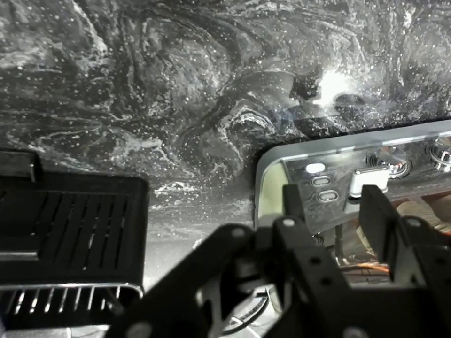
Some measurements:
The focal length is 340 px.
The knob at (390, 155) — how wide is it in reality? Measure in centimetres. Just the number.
2.3
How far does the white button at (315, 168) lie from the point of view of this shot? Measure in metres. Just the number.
0.298
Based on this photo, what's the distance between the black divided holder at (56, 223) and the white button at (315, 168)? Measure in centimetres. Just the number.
20.8
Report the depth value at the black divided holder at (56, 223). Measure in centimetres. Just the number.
26.0
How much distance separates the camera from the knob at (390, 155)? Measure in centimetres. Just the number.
29.2
